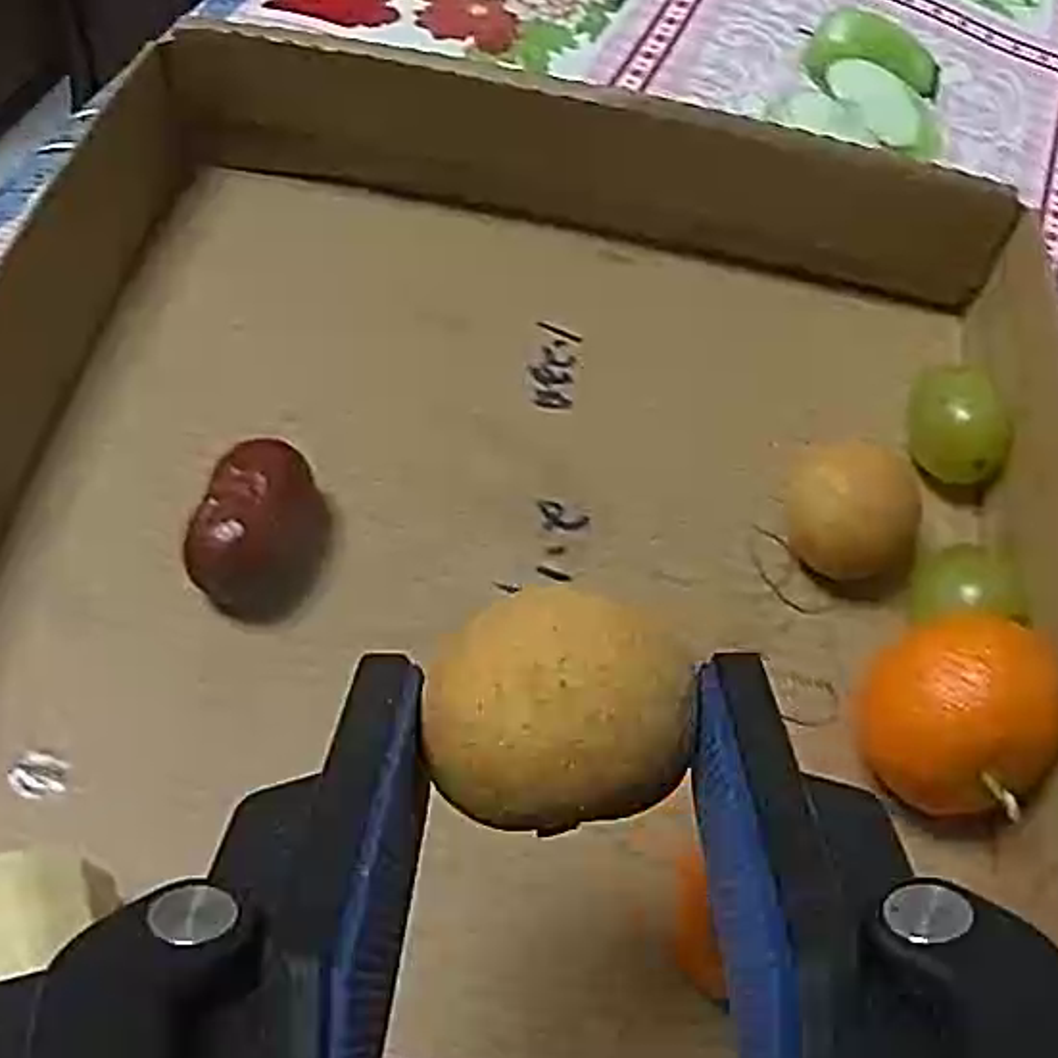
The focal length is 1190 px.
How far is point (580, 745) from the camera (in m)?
0.106
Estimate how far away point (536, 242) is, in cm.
27.0
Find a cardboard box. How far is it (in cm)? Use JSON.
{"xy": [540, 173], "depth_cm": 26.6}
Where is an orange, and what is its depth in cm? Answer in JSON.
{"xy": [962, 715], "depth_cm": 17.6}
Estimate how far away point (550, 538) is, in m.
0.221
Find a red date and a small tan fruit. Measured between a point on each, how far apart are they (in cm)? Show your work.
Red date: pixel (252, 529), depth ≈ 19.8 cm
Small tan fruit: pixel (851, 509), depth ≈ 21.1 cm
Offset in the image plane ≈ 10.6 cm
Depth offset = 21.1 - 19.8 = 1.3 cm
Total distance = √(offset in the image plane² + depth offset²) = √(10.6² + 1.3²) = 10.7 cm
